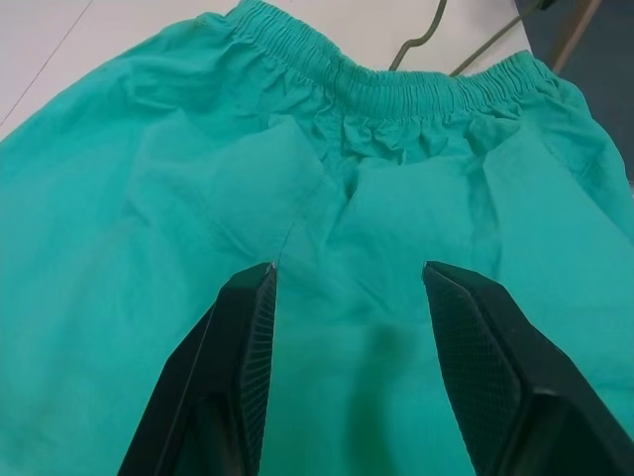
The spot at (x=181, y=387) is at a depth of 6.2 cm.
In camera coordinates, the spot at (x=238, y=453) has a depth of 6.5 cm.
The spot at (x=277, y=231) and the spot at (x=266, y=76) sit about 9.8 cm from each other.
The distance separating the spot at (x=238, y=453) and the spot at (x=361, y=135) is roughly 16.1 cm.
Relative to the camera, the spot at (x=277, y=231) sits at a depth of 14.9 cm.
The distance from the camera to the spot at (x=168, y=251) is 14.8 cm.
